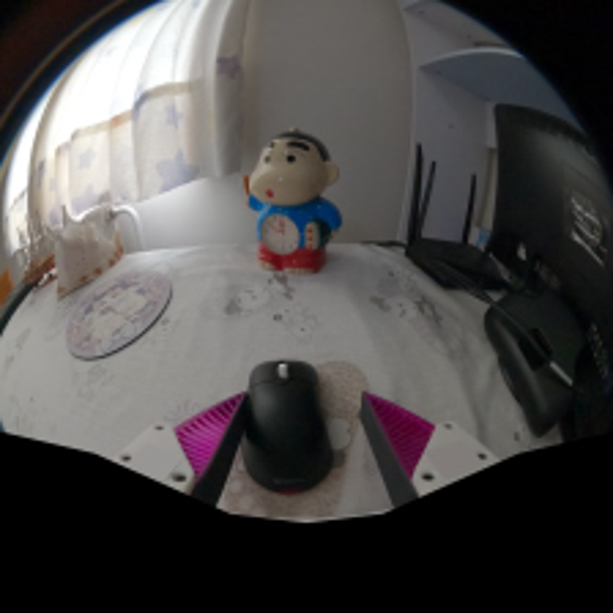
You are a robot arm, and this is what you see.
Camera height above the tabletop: 7.7 in
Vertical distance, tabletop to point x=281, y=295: 0.0 in
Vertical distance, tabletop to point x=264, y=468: 1.0 in
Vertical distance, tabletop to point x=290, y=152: 7.4 in
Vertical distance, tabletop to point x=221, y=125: 10.4 in
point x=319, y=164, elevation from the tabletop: 6.7 in
